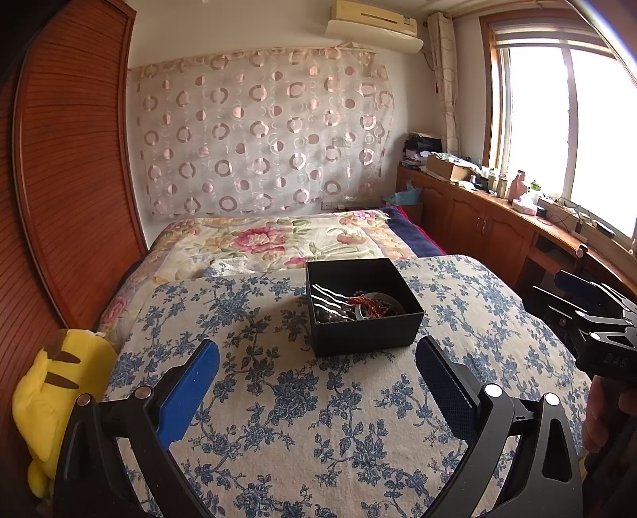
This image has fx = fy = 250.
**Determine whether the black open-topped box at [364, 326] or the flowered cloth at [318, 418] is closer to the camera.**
The flowered cloth

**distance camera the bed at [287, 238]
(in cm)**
122 cm

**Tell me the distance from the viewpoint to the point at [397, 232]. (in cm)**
130 cm

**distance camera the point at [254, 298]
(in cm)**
37 cm

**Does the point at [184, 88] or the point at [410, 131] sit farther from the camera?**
The point at [410, 131]

